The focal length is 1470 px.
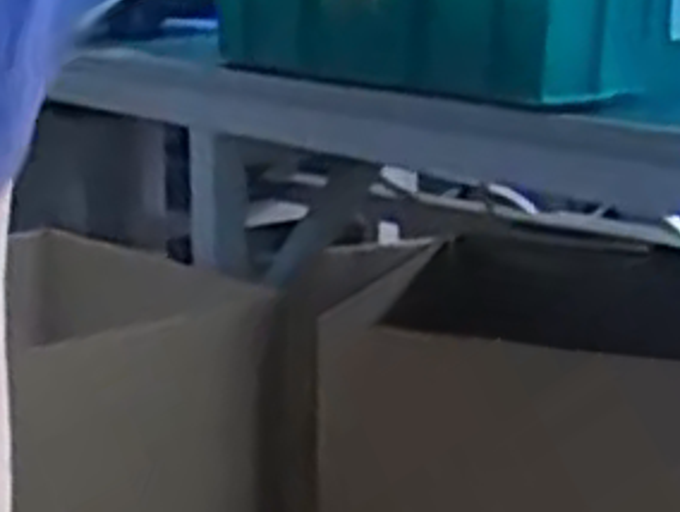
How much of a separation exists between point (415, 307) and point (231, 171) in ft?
1.133

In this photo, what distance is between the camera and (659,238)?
138.9 cm

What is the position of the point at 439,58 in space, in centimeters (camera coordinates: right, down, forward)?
(7.9, -15.8, 121.7)

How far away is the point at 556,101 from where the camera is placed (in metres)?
1.128

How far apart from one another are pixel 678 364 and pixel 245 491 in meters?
0.419

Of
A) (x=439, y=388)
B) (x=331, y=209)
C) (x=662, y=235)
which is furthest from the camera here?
(x=331, y=209)

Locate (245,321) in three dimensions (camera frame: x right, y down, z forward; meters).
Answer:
(-0.094, 0.065, 1.464)

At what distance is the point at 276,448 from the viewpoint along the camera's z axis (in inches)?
55.05

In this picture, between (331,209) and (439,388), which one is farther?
(331,209)

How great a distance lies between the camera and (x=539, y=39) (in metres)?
1.123

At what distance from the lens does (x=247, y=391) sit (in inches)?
56.49

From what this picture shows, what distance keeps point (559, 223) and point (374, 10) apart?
0.381 m

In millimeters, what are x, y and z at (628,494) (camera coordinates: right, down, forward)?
(273, 226, 1408)

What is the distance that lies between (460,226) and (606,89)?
1.912 feet

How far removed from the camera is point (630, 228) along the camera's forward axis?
1446 mm

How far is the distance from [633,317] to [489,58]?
0.387m

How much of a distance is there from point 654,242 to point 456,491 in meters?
0.331

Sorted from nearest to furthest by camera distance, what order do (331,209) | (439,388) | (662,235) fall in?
(662,235) → (439,388) → (331,209)

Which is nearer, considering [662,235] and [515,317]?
[662,235]

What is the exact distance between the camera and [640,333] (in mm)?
1417

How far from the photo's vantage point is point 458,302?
170.4 centimetres

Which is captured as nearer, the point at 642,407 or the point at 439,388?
the point at 642,407

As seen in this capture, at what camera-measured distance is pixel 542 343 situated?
155.9 cm
